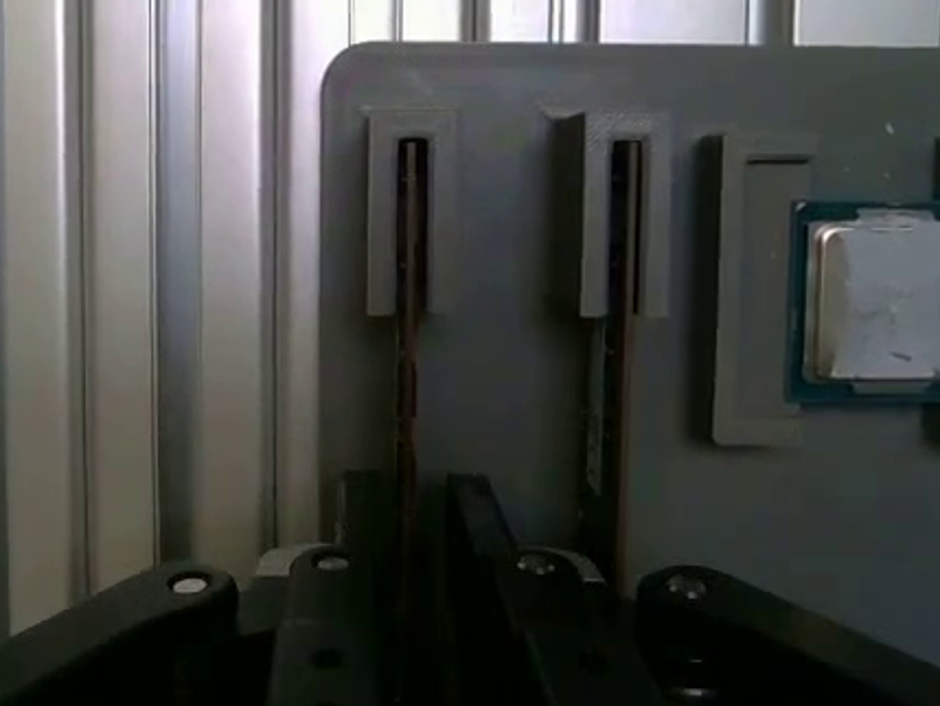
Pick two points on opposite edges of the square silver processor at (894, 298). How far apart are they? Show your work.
Actual size ≈ 3.2 cm
Edge pixels: (892, 385), (897, 212)
Apparent size = √((897 - 892)² + (385 - 212)²) = 173 px
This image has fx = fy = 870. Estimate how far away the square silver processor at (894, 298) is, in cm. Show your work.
Depth = focal length · actual size / apparent size = 870 · 3.2 / 173 = 16.1 cm
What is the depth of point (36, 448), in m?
0.178
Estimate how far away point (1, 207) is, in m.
0.175
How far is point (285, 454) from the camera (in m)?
0.177
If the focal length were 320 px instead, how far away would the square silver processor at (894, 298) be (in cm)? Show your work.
Depth = focal length · actual size / apparent size = 320 · 3.2 / 173 = 5.9 cm
